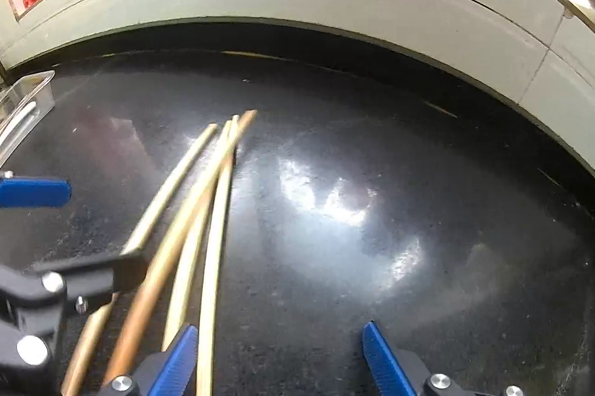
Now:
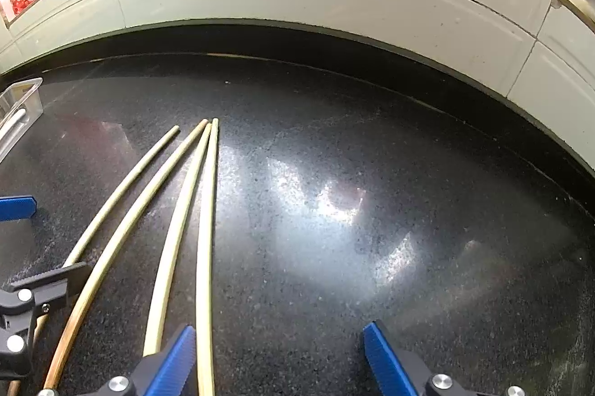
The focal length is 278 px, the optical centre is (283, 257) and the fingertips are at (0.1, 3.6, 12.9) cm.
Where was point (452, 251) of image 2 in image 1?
[458, 254]
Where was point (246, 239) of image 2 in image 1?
[255, 238]
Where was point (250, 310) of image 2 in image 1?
[253, 309]
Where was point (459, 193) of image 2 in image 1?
[468, 197]
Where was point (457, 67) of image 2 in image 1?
[471, 73]
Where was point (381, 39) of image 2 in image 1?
[398, 42]
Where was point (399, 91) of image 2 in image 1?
[414, 95]
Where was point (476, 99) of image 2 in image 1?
[489, 104]
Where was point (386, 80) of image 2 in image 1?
[401, 84]
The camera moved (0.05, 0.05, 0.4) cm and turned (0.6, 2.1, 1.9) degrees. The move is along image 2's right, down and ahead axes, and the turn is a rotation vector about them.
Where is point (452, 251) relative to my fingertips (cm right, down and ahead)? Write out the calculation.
In image 1: (458, 254)
Lens distortion: too large to triangulate
Depth ≈ 14.0 cm
Right of the camera ≈ 9.8 cm
Down from the camera ≈ -0.4 cm
From the fingertips = (right, down, depth) - fingertips = (9.8, -0.4, 14.0) - (0.1, 3.6, 12.9) = (9.7, -4.0, 1.1) cm
Would closing now pinch that exact spot? no
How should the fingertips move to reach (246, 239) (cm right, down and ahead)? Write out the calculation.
In image 1: (255, 238)
Lens distortion: small
With the camera's turn undone = (255, 238) rotated by (-0.6, -2.1, -1.9) degrees = (244, 242)
Disparity in y = 242 - 239 = 3 px, too small to triangulate
Depth ≈ 14.2 cm
Right of the camera = (x - centre x) * depth / focal length = (246 - 283) * 14.2 / 278 = -1.9 cm
Down from the camera = (y - centre y) * depth / focal length = (239 - 257) * 14.2 / 278 = -0.9 cm
From the fingertips = (right, down, depth) - fingertips = (-1.9, -0.9, 14.2) - (0.1, 3.6, 12.9) = (-2.0, -4.5, 1.3) cm
Would closing now pinch that exact spot? no
